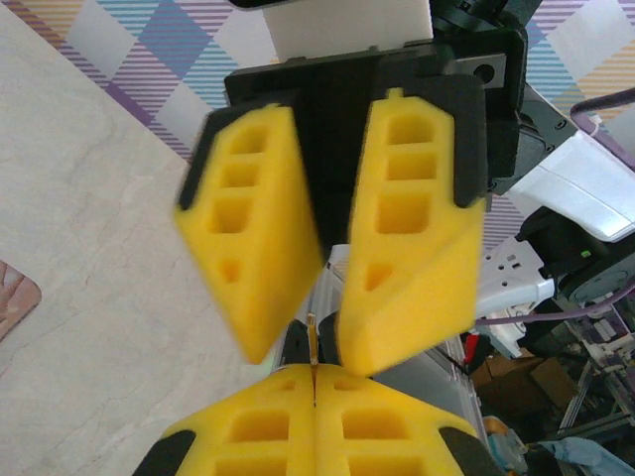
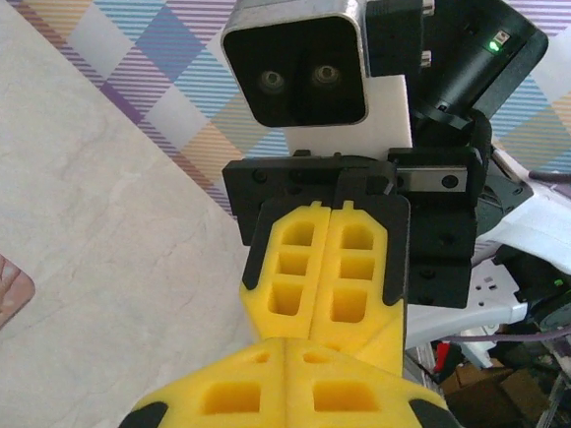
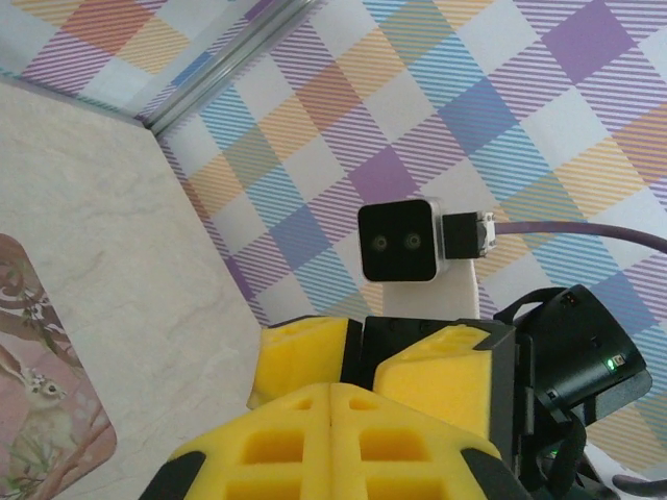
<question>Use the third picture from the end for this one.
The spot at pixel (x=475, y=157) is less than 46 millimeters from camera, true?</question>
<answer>No</answer>
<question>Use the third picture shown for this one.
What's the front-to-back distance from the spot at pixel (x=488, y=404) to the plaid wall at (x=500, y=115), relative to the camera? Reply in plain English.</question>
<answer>I'd say 510 millimeters.</answer>
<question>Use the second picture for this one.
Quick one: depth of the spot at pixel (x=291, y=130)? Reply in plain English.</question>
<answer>Depth: 154 millimeters.</answer>
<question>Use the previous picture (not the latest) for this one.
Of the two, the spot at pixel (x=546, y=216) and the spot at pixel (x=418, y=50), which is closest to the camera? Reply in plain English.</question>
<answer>The spot at pixel (x=418, y=50) is closer to the camera.</answer>
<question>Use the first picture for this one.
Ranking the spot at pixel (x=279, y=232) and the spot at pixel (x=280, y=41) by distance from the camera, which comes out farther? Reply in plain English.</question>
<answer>I'd go with the spot at pixel (x=280, y=41).</answer>
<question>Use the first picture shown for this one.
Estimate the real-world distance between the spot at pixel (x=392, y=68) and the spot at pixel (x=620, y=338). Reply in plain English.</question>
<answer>Roughly 3936 millimeters.</answer>
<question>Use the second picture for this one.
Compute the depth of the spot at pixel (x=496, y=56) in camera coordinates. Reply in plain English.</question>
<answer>Approximately 180 millimeters.</answer>
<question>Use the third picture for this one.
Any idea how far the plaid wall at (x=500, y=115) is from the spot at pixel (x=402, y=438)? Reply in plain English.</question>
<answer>Best guess: 657 millimeters.</answer>
